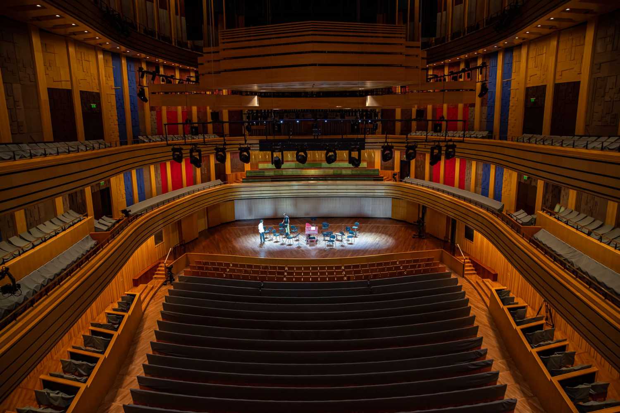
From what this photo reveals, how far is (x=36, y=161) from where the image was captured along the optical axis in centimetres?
664

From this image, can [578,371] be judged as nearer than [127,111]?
Yes

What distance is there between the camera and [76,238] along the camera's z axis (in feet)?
30.2

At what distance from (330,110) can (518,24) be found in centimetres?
618

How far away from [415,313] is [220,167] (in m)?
13.1

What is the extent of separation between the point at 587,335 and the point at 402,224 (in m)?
11.9

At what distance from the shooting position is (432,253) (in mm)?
13906

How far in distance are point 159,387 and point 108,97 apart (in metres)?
9.90

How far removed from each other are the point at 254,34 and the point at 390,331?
8.46 meters

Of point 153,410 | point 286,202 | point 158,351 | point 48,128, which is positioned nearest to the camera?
point 153,410

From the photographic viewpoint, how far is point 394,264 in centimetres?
1305

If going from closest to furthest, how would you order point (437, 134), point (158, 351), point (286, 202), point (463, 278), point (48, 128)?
1. point (158, 351)
2. point (48, 128)
3. point (463, 278)
4. point (437, 134)
5. point (286, 202)

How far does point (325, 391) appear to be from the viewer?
6.75m

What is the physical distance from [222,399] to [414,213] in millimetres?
13843

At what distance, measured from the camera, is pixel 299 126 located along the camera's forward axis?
20.2 metres

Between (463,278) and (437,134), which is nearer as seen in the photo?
(463,278)

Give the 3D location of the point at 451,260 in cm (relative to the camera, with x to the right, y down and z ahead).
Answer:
(533, 203, 1354)

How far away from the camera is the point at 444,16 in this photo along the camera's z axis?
16.3 meters

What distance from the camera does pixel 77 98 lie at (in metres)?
10.9

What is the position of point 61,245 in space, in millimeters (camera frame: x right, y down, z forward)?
(-5872, 922, 8516)

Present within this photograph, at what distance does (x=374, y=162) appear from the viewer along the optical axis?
2003 centimetres

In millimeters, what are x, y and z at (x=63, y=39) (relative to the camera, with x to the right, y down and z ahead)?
(-7174, -4877, 10492)

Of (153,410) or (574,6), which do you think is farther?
(574,6)
